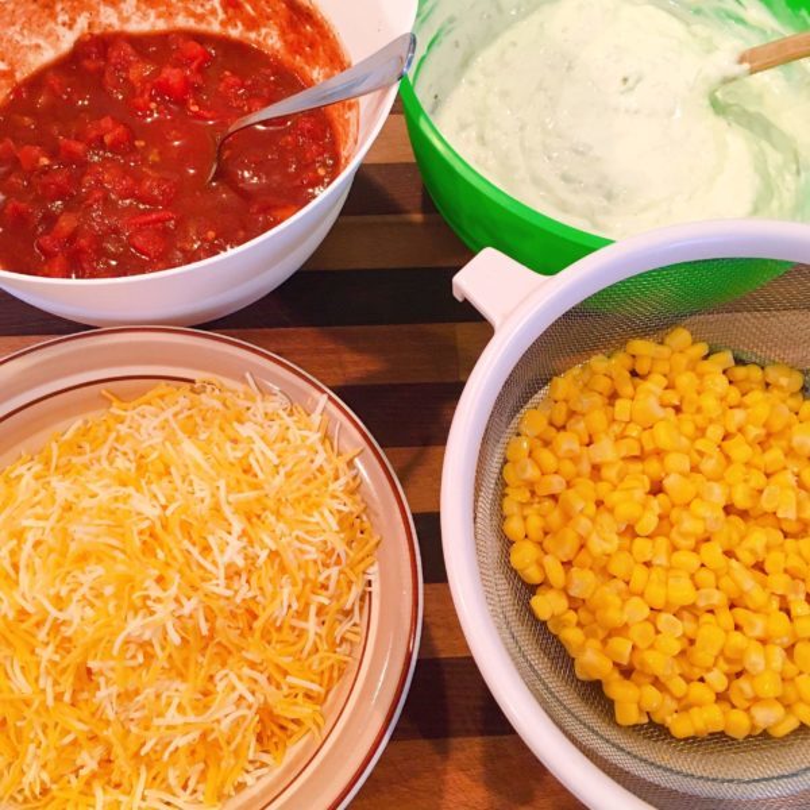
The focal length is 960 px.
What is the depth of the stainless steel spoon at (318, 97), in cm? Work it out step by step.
Edge pixels: (215, 155), (415, 49)
Actual size across the line of sight: about 10.4 cm
Size in the image = sqrt((415 - 215)^2 + (155 - 49)^2) = 226 px
Distance = focal length * actual size / size in the image = 960 * 10.4 / 226 = 44.2 cm
